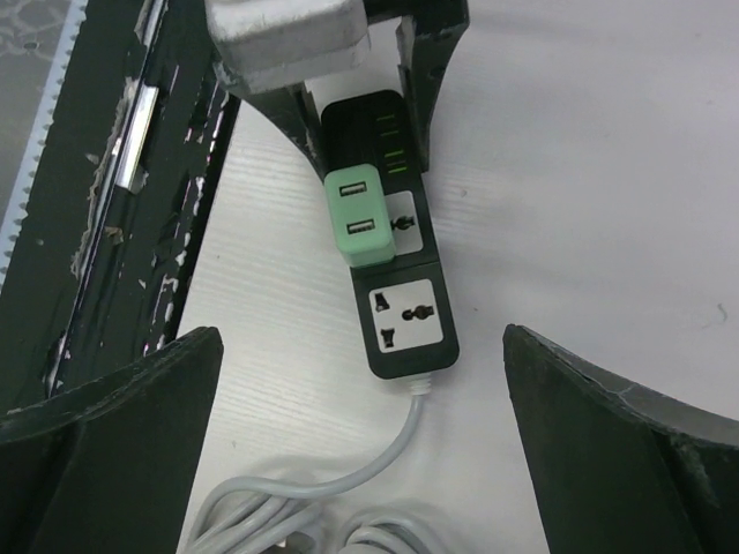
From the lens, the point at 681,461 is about 0.065 meters away.
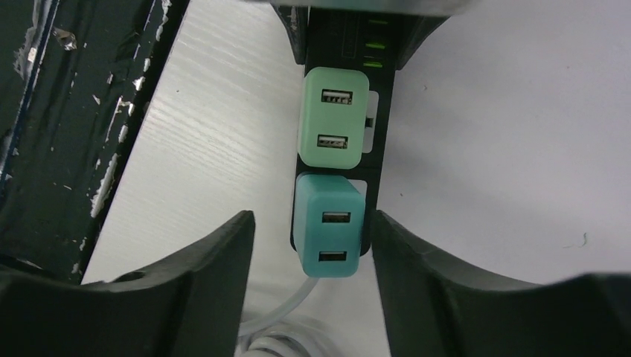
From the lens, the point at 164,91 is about 0.200 meters away.
